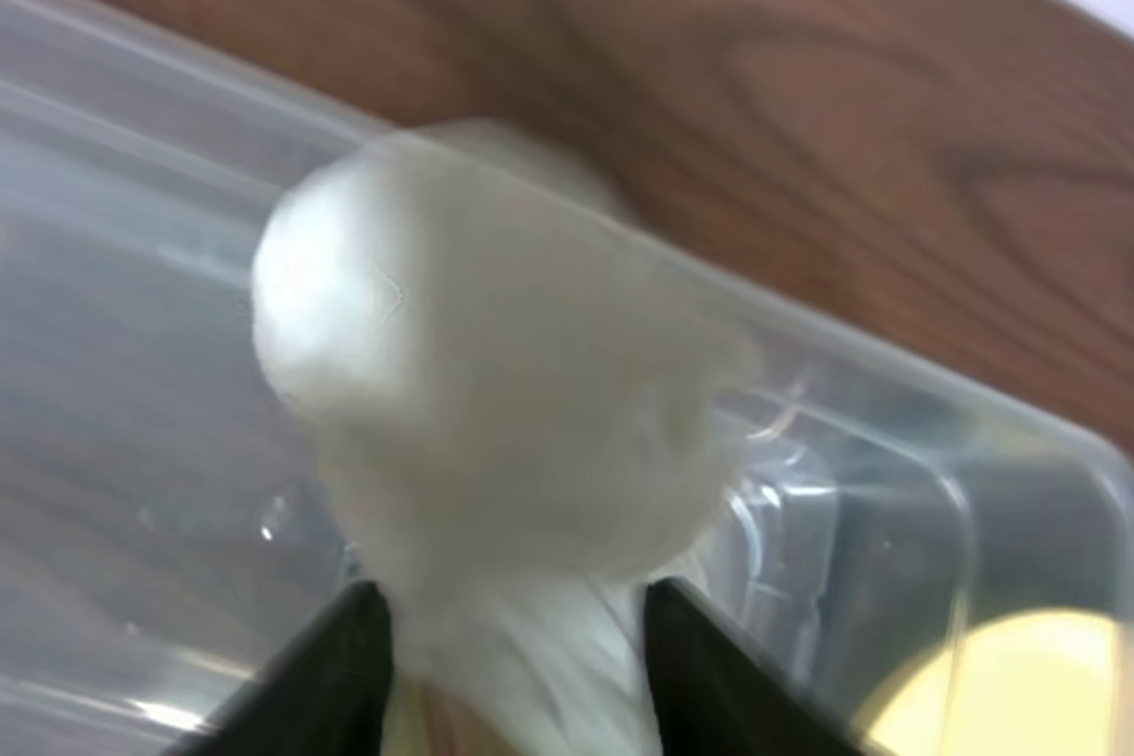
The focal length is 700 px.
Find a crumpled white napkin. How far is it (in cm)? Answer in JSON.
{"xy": [504, 411], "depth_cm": 20.3}
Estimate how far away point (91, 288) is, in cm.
18.9
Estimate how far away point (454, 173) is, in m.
0.213
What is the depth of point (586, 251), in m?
0.221
